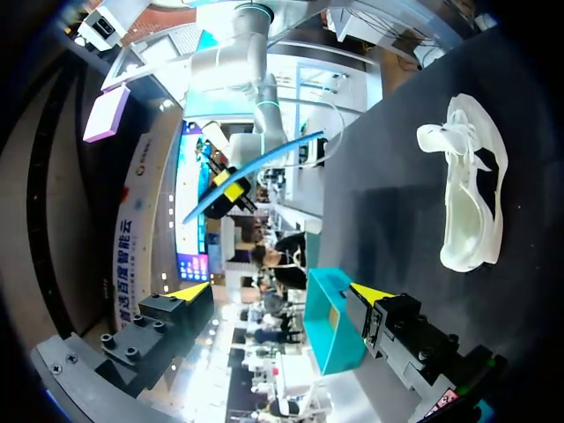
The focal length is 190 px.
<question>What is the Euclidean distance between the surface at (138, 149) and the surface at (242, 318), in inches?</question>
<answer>Close to 253 in.</answer>
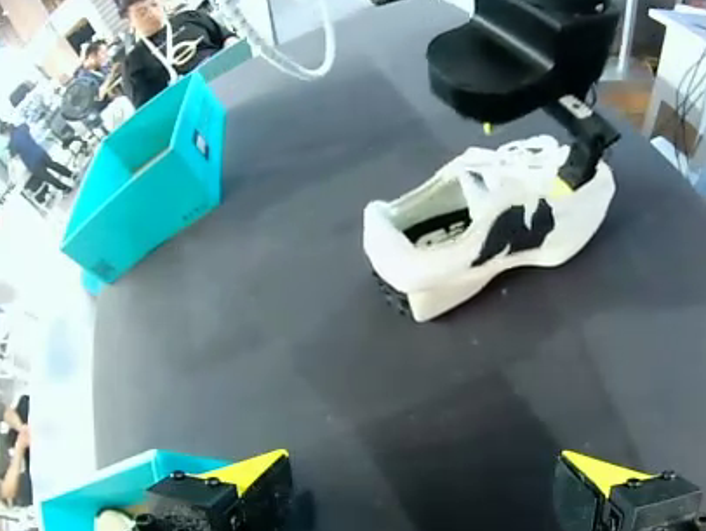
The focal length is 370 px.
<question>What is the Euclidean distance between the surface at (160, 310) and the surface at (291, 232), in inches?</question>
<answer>Close to 10 in.</answer>
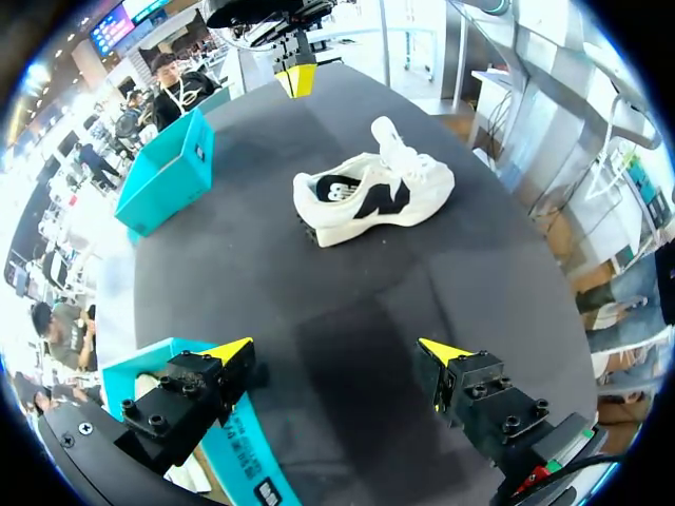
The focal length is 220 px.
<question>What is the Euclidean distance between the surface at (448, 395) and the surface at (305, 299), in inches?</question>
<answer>Close to 12 in.</answer>
